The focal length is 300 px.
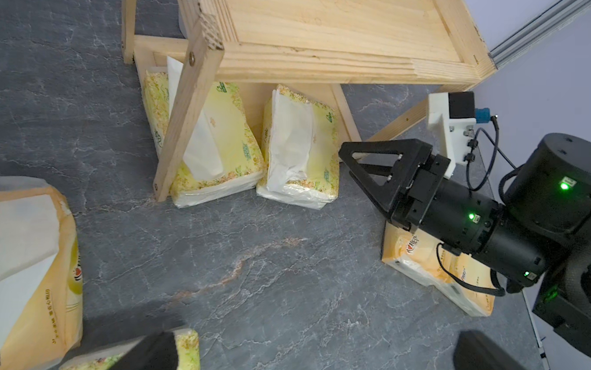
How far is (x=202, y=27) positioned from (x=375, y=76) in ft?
0.44

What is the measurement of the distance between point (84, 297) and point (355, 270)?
0.31m

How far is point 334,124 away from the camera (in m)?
0.40

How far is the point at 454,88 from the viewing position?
313 millimetres

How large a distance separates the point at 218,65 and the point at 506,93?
840 mm

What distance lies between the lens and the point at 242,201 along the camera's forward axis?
0.37 metres

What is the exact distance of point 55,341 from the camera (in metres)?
0.23

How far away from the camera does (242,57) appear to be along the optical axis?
0.17 meters

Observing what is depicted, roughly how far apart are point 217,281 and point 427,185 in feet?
0.77

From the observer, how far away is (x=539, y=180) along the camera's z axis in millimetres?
204

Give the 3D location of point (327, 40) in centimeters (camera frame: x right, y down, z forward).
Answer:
(2.3, -9.7, 21.0)

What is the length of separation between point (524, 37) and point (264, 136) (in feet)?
2.47

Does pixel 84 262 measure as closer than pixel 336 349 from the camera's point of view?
Yes

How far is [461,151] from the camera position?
0.29 meters

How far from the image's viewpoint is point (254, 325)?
334mm

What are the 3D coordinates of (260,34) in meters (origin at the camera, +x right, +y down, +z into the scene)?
(-0.021, -0.086, 0.181)

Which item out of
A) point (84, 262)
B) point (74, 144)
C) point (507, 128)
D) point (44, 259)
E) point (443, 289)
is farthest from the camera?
point (507, 128)

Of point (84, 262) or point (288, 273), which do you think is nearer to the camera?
point (84, 262)

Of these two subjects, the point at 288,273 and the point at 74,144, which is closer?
the point at 74,144

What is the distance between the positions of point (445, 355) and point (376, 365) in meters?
0.14

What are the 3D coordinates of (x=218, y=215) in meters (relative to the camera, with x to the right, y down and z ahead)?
(-0.089, 0.033, 0.353)

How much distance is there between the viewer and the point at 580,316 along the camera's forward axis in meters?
0.20

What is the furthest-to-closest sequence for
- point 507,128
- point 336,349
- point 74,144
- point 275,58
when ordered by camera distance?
point 507,128 > point 336,349 > point 74,144 > point 275,58
